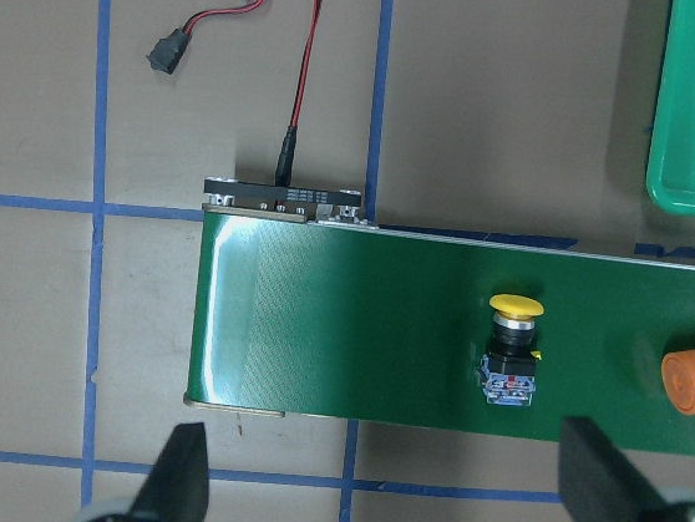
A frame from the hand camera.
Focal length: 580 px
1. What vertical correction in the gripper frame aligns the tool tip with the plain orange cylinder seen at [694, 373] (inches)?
3.1 inches down
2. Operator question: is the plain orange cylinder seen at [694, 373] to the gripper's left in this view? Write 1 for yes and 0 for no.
0
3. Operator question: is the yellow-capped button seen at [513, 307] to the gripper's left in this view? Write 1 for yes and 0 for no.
0
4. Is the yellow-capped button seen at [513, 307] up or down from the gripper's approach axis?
down
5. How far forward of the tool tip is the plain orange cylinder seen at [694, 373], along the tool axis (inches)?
10.1 inches
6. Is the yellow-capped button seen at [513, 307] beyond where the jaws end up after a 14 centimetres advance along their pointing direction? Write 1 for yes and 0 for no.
1
